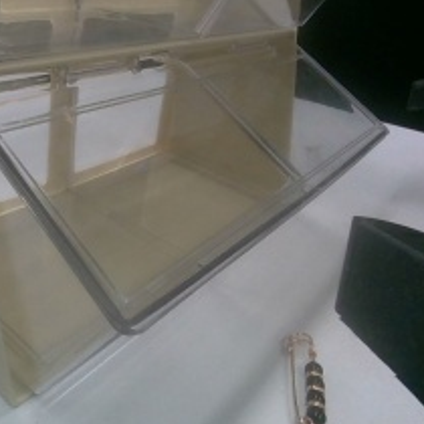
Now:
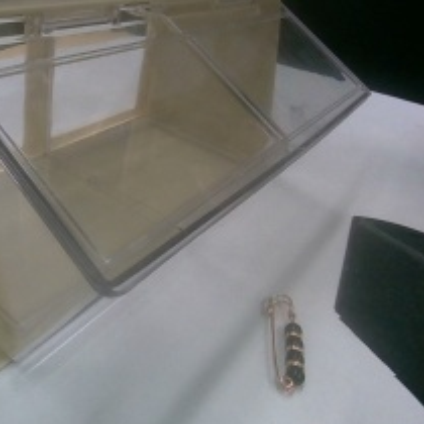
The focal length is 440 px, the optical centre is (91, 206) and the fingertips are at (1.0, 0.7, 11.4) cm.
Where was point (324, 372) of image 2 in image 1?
[345, 414]
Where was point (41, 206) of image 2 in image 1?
[62, 245]
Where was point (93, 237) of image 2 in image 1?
[111, 275]
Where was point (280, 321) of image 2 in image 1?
[300, 359]
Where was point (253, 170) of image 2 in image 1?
[271, 209]
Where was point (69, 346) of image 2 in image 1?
[89, 381]
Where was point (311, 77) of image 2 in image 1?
[328, 117]
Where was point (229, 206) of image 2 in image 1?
[249, 243]
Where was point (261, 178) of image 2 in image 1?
[280, 216]
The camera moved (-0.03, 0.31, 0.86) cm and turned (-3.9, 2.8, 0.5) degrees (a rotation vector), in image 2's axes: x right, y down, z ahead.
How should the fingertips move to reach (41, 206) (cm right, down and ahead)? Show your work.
Same point in image 1: (62, 245)
Lens distortion: small
Corrected for the turn = (62, 245) rotated by (3.9, -2.8, -0.5) degrees = (41, 215)
Parallax in y = 215 - 206 = 9 px, too small to triangulate
Depth by eye ~ 11.9 cm
Right of the camera = (x - centre x) * depth / focal length = (41 - 91) * 11.9 / 440 = -1.4 cm
Down from the camera = (y - centre y) * depth / focal length = (206 - 206) * 11.9 / 440 = 0.0 cm
From the fingertips = (right, down, depth) - fingertips = (-1.4, 0.0, 11.9) - (1.0, 0.7, 11.4) = (-2.4, -0.7, 0.5) cm
Would closing now pinch that exact spot? maybe
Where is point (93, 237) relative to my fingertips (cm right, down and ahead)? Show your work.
Same point in image 1: (111, 275)
Lens distortion: small
Corrected for the turn = (111, 275) rotated by (3.9, -2.8, -0.5) degrees = (90, 244)
Parallax in y = 244 - 237 = 7 px, too small to triangulate
Depth by eye ~ 12.4 cm
Right of the camera = (x - centre x) * depth / focal length = (93 - 91) * 12.4 / 440 = 0.1 cm
Down from the camera = (y - centre y) * depth / focal length = (237 - 206) * 12.4 / 440 = 0.9 cm
From the fingertips = (right, down, depth) - fingertips = (0.1, 0.9, 12.4) - (1.0, 0.7, 11.4) = (-0.9, 0.2, 1.0) cm
Would closing now pinch that exact spot? maybe
